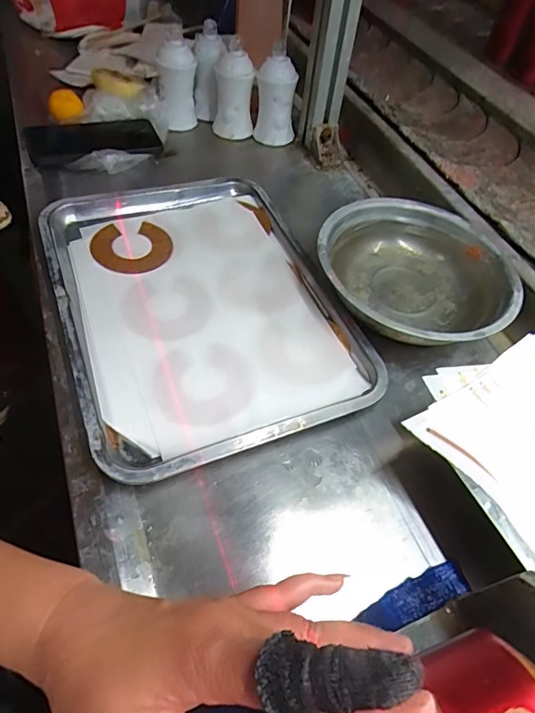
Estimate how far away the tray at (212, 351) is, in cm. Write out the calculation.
Opposite edges: (84, 431), (383, 361)
True span ~ 29.8 cm
Apparent span = sqrt((383 - 84)**2 + (431 - 361)**2) = 307 px
Focal length ~ 460 px
Depth = focal length * true span / apparent span = 460 * 29.8 / 307 = 44.7 cm
